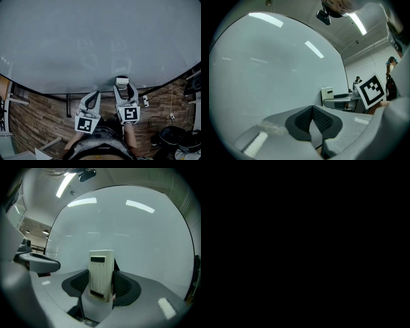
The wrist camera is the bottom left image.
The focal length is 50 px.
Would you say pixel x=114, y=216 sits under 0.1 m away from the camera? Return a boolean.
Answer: false
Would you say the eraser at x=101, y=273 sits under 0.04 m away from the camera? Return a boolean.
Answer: false
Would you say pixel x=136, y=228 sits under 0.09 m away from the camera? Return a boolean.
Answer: false
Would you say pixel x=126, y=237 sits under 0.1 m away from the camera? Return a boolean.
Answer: false
